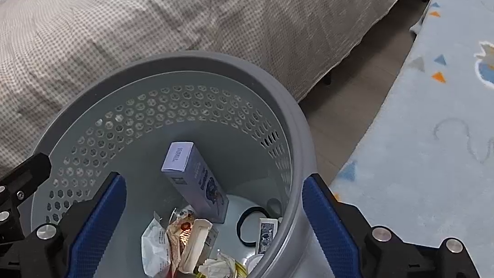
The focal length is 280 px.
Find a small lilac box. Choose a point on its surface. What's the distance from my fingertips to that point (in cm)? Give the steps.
Where the fingertips would meet: pixel (217, 180), depth: about 12.9 cm
Small lilac box: pixel (185, 167), depth: about 31.4 cm
Forward = object depth - fingertip depth = 31.4 - 12.9 = 18.5 cm
Right of the fingertips: about -3.5 cm
Down from the fingertips: about 3.7 cm
Total distance = sqrt(forward^2 + right^2 + down^2) = sqrt(18.5^2 + (-3.5)^2 + 3.7^2) = 19.2 cm
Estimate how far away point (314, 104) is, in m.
0.773
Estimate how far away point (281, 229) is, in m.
0.137
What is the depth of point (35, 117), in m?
0.321
